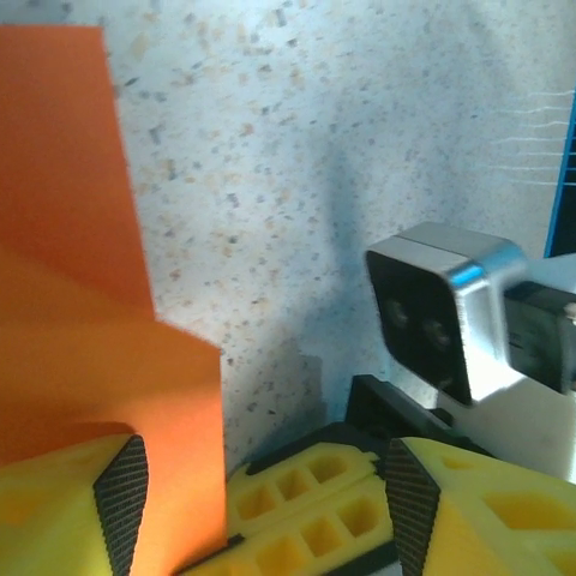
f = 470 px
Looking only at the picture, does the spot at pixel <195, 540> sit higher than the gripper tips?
no
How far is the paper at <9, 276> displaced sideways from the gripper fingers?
left: 4.5 centimetres
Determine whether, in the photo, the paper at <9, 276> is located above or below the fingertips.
above
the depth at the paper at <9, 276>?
8.0 centimetres
